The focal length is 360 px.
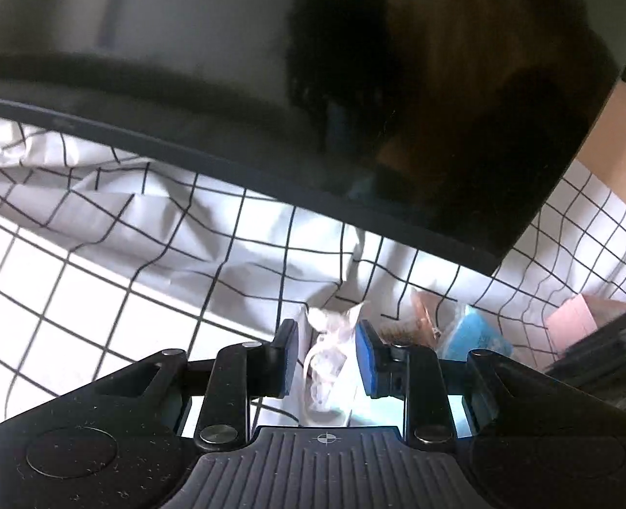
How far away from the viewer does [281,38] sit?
0.567ft

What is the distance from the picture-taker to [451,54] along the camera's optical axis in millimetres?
168

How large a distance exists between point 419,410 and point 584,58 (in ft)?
0.748

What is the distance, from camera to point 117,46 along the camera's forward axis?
0.567 feet

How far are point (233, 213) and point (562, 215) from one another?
0.372 m

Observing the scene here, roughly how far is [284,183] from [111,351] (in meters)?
0.150

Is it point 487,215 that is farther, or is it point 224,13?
point 487,215

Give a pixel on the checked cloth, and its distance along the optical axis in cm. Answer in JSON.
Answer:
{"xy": [56, 289], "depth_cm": 17.6}

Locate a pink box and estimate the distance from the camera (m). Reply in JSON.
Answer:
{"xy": [572, 318], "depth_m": 0.349}

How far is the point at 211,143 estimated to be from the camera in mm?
216

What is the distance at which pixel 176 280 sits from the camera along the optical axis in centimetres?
21.2

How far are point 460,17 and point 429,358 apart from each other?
0.575 feet

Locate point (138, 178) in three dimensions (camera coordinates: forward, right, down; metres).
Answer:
(0.267, -0.143, -0.061)

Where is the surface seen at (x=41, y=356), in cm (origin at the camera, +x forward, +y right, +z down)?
(15.3, -15.3, 5.8)

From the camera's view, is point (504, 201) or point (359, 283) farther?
point (359, 283)

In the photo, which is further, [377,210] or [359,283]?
[359,283]

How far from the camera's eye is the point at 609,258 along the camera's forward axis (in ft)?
1.229

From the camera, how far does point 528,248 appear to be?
35.9 cm

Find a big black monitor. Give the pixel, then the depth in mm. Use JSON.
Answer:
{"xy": [373, 65], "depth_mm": 178}

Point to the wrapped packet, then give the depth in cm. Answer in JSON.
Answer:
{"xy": [329, 357], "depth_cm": 22.4}

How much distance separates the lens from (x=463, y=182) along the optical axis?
0.221m
